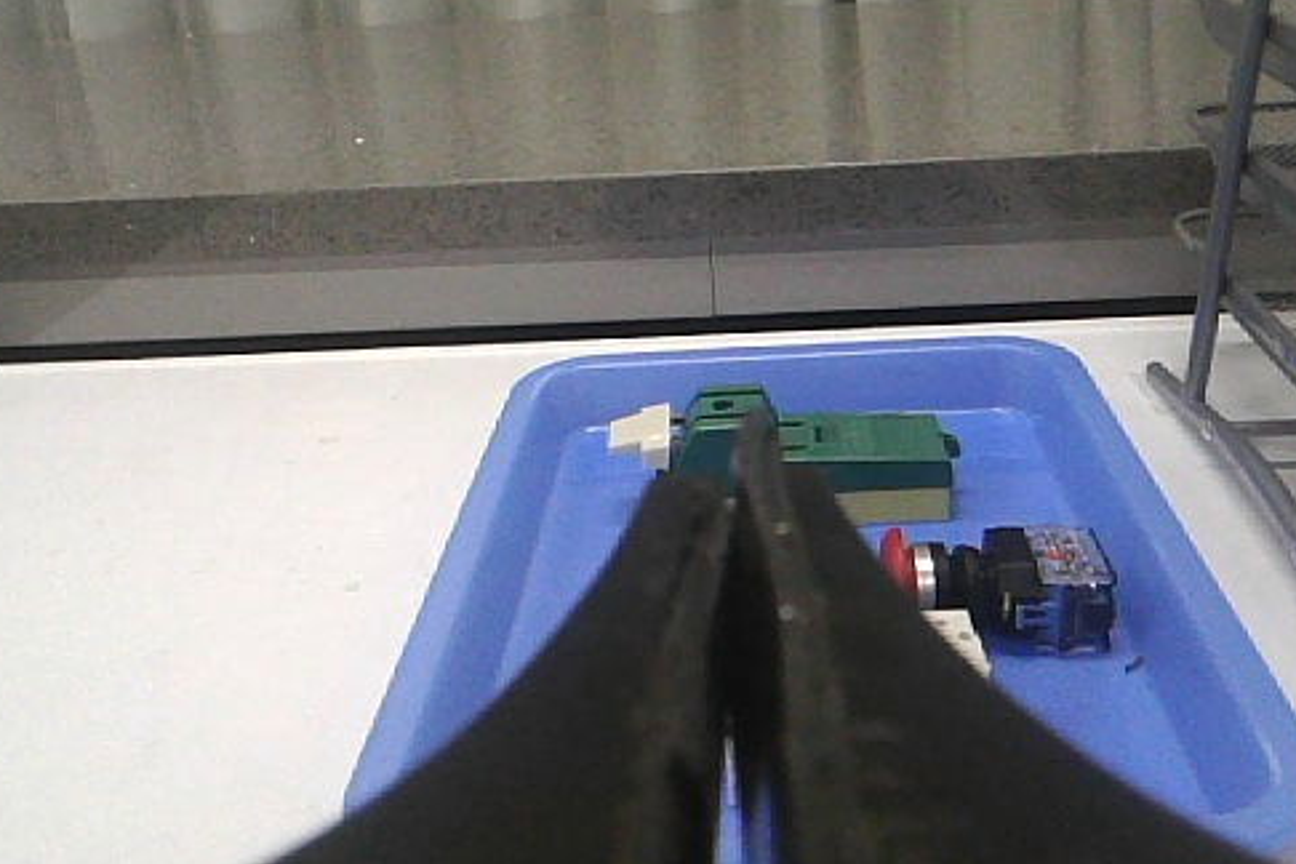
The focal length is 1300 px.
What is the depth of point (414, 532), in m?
0.549
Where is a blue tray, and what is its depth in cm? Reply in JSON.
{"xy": [1182, 708], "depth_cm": 40.0}
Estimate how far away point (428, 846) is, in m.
0.063
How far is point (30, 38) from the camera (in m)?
1.290
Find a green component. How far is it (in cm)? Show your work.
Pixel: (884, 462)
Endpoints: (680, 432), (951, 477)
Apparent size = sqrt((951 - 680)^2 + (477 - 432)^2) = 275 px
Physical size ≈ 10.9 cm
Depth = focal length * physical size / apparent size = 1300 * 10.9 / 275 = 51.5 cm
